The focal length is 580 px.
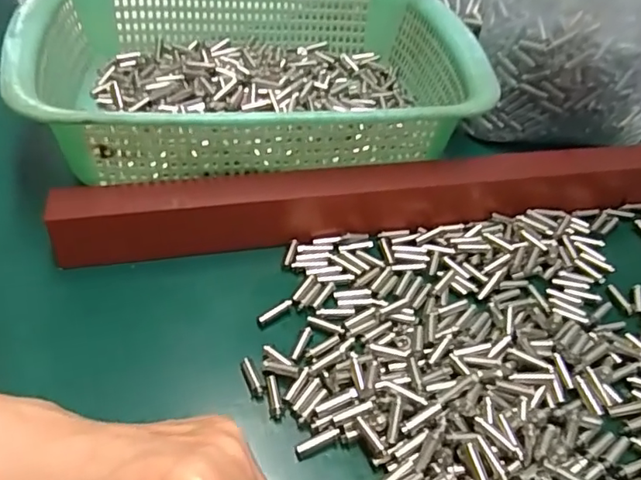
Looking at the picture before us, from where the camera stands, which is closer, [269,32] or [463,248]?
[463,248]

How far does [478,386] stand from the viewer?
273 mm

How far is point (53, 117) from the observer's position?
0.300 meters

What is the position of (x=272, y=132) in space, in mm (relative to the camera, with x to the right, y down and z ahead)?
(-28, -63, 340)

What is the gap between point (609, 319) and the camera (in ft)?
1.061

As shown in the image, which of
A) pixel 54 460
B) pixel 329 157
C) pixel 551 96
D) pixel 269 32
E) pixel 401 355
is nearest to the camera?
pixel 54 460

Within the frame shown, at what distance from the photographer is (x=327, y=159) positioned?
0.363 m

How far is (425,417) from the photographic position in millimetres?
261

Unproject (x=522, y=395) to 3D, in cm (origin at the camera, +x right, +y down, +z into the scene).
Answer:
(9.7, 7.5, 27.7)

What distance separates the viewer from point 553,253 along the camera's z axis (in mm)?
354

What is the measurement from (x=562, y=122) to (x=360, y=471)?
292 millimetres

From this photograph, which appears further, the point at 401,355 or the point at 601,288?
the point at 601,288

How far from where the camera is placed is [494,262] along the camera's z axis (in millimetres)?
346

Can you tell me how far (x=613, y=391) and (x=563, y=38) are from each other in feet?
0.752

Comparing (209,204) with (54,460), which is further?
(209,204)

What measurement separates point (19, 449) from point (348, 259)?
19.6 centimetres

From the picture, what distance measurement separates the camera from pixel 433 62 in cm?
43.6

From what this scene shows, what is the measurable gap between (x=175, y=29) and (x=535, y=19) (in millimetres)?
284

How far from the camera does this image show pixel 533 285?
33.7 cm

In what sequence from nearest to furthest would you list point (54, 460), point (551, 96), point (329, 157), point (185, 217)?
1. point (54, 460)
2. point (185, 217)
3. point (329, 157)
4. point (551, 96)

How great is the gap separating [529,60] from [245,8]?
0.235 metres

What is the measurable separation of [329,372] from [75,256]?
0.512 feet

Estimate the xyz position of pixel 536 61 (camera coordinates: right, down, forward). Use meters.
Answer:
(0.146, -0.121, 0.389)
